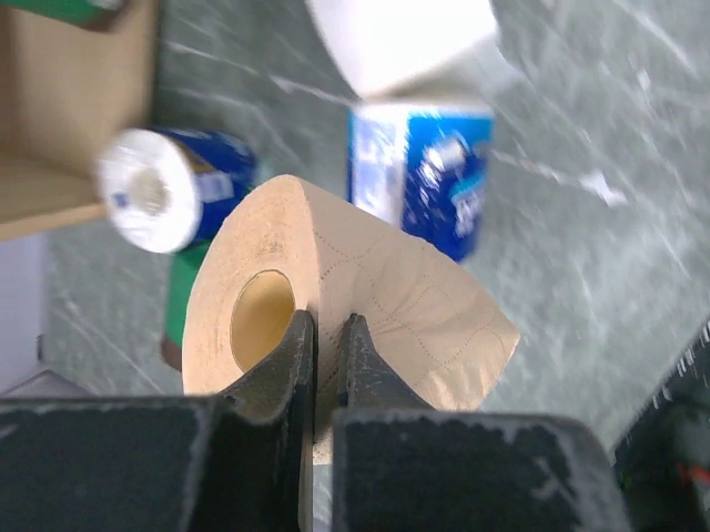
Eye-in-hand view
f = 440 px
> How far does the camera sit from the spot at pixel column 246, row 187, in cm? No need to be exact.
About 42 centimetres
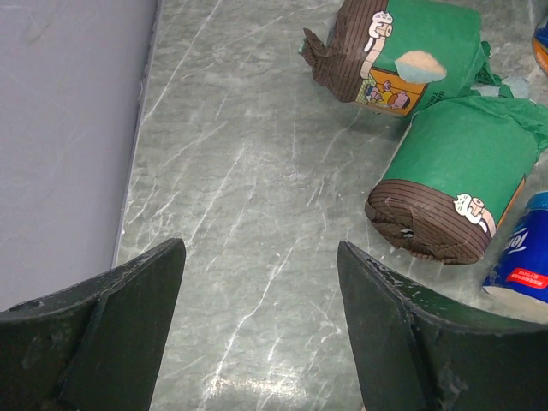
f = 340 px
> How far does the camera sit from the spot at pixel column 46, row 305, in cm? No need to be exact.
About 7 centimetres
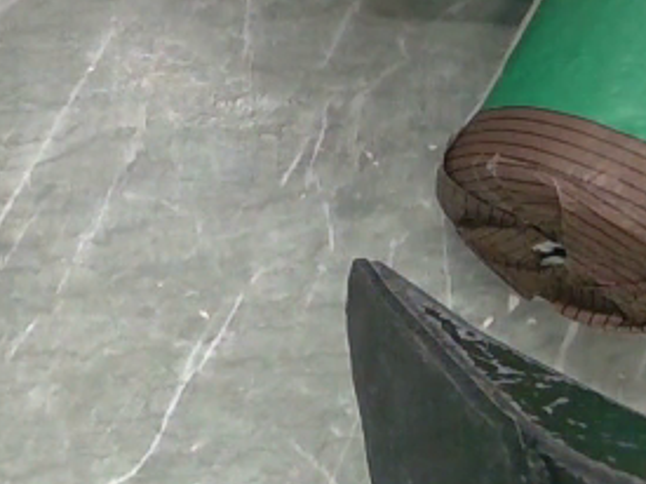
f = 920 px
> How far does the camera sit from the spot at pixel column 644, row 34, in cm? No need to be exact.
About 31 centimetres
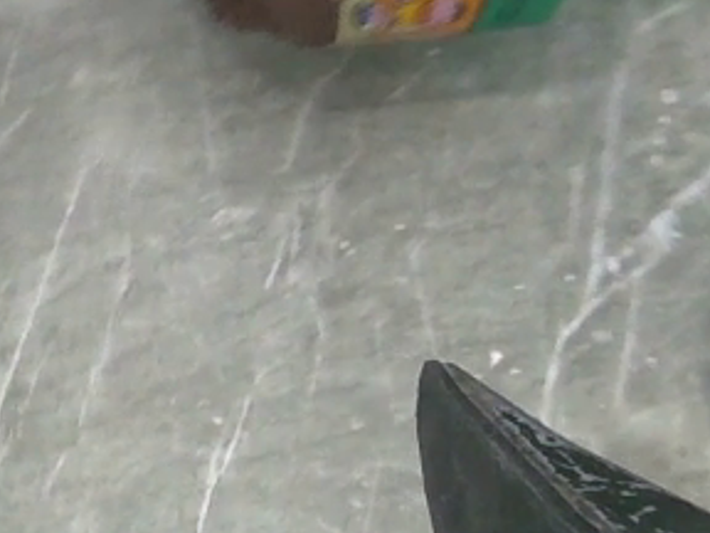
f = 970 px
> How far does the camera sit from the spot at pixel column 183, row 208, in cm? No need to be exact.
About 44 centimetres
